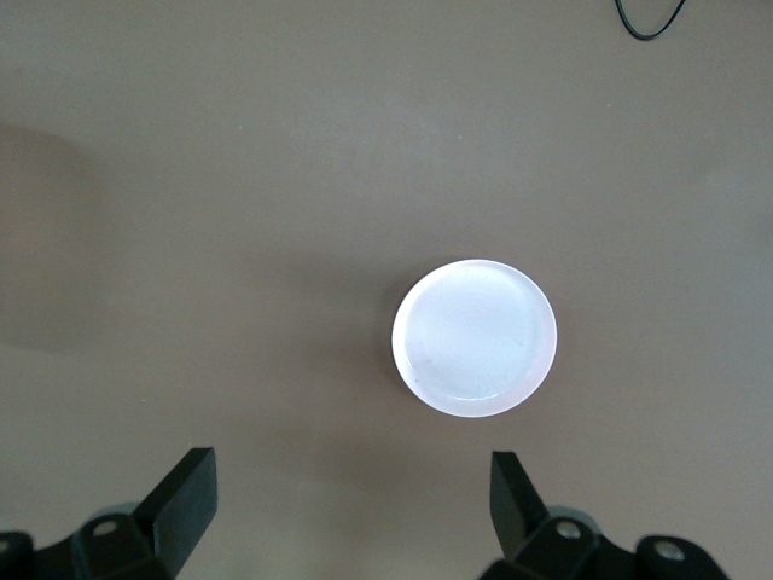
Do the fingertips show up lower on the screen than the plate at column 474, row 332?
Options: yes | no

yes

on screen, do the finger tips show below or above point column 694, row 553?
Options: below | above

above

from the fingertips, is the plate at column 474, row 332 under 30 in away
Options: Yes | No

Yes

